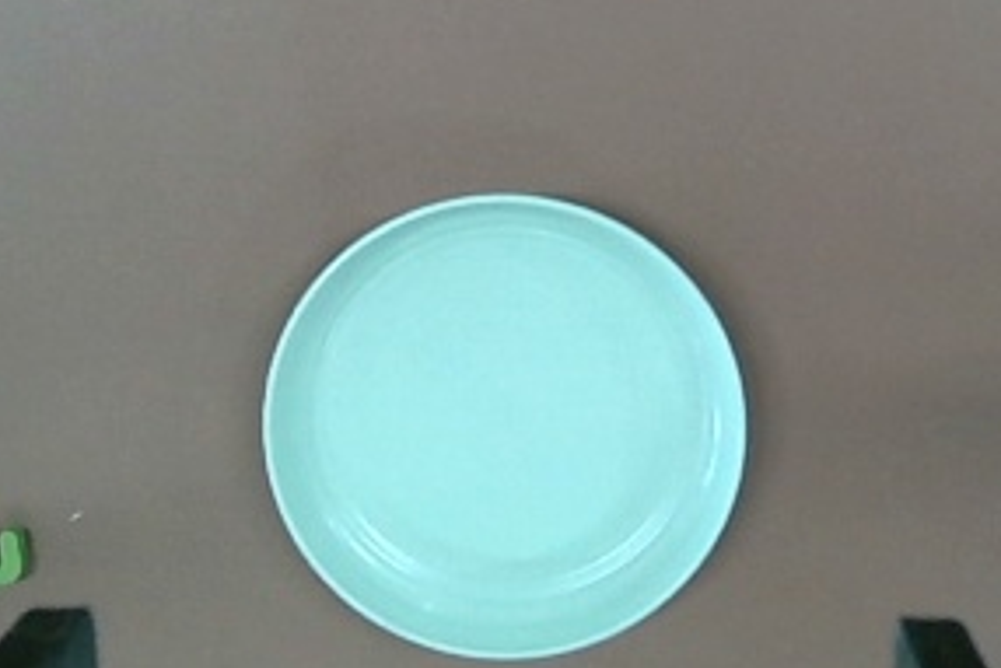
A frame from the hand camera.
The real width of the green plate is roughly 20 cm.
